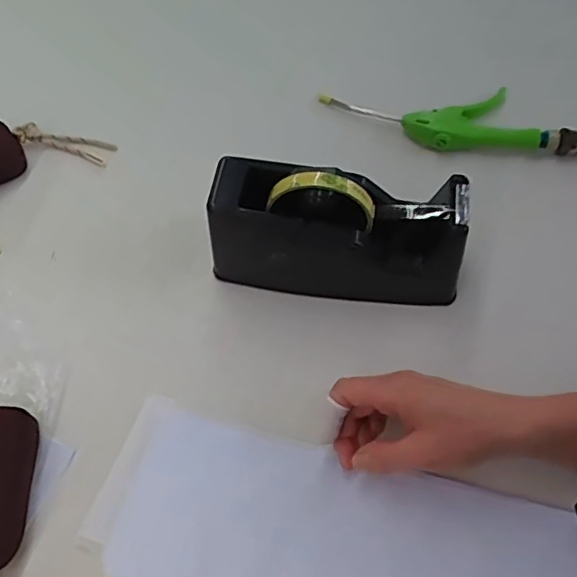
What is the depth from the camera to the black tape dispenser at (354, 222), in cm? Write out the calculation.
Edges: (207, 222), (466, 242)
Actual size parallel to the image plane ≈ 21.2 cm
Size in the image = √((466 - 207)² + (242 - 222)²) = 260 px
Focal length ≈ 580 px
Distance = focal length · actual size / size in the image = 580 · 21.2 / 260 = 47.3 cm
